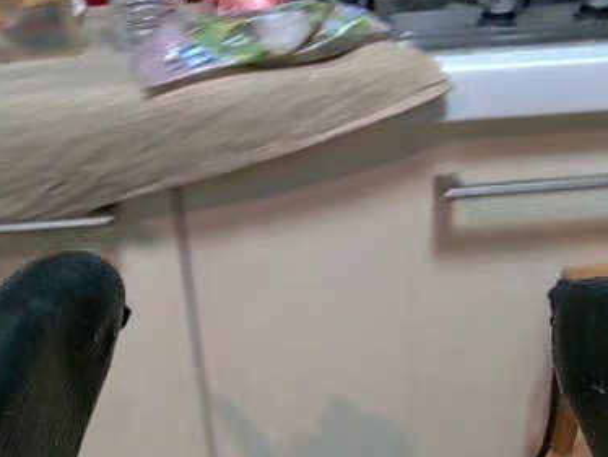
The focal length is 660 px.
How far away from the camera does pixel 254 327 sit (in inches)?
20.36

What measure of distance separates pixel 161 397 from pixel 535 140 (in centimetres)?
35.7

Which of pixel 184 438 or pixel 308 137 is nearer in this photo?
pixel 308 137

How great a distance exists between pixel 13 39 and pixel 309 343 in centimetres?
34.9

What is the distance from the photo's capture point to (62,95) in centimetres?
42.4

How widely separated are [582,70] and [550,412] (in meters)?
0.283

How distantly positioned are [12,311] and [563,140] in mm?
448

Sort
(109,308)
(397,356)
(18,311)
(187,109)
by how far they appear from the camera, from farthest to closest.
(397,356) > (187,109) > (109,308) > (18,311)

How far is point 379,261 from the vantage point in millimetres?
493

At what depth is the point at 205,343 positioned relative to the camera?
1.713ft

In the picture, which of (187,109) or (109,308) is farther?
(187,109)

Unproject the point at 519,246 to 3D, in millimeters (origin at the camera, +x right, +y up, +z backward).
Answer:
(159, -13, -489)

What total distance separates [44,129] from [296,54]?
172mm

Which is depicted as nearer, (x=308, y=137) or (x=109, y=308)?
(x=109, y=308)

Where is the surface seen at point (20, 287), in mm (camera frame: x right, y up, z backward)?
(-35, -7, -79)

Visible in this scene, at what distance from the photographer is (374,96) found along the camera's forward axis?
0.422 metres

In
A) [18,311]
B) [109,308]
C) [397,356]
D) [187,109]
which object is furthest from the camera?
[397,356]

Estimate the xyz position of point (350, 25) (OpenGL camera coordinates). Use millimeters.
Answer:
(31, 139, -449)

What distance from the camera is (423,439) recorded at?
1.861ft

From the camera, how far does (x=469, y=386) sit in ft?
1.775

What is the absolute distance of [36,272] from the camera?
8.3 centimetres

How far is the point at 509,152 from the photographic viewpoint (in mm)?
462

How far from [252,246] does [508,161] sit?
0.630 ft
